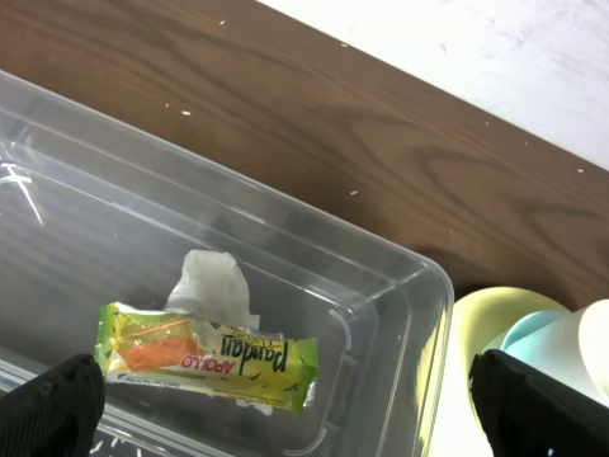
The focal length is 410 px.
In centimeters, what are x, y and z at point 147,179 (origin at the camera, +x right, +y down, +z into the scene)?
(-10.1, -3.1, 25.9)

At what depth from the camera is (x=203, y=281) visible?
0.868ft

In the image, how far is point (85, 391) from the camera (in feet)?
0.283

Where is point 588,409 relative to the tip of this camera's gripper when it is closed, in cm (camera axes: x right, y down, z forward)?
(5.1, -0.5, -2.8)

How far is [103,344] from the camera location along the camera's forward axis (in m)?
0.232

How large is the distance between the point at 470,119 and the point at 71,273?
0.401 meters

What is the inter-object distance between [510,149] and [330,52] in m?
0.214

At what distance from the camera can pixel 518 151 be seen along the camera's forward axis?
17.34 inches

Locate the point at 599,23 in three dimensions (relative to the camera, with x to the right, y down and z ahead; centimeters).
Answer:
(24.6, -17.1, 35.3)

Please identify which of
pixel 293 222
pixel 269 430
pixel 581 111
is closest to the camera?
pixel 293 222

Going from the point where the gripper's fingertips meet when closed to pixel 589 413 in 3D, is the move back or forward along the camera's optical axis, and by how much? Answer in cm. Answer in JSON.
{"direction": "back", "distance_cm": 2.9}

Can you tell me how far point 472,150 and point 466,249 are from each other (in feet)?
0.377

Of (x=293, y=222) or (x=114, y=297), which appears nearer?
(x=293, y=222)

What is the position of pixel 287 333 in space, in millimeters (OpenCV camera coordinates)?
(-13, 75, 295)

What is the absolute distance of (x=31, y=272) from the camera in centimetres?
26.8

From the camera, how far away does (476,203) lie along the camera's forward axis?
396 millimetres

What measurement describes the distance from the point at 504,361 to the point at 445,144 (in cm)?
36.4

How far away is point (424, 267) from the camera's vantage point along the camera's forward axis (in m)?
0.232

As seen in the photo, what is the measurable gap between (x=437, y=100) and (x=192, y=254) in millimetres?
314

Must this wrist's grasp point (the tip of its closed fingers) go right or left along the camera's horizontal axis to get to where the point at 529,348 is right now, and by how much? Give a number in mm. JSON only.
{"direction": "right", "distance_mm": 151}

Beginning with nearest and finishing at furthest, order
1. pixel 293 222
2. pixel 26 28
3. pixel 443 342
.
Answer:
pixel 443 342
pixel 293 222
pixel 26 28

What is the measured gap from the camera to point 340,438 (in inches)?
10.69

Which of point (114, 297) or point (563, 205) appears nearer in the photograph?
point (114, 297)

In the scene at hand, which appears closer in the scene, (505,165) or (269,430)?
(269,430)

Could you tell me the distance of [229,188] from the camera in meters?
0.237

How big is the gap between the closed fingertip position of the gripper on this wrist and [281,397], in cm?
15.3

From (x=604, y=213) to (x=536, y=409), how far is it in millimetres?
449
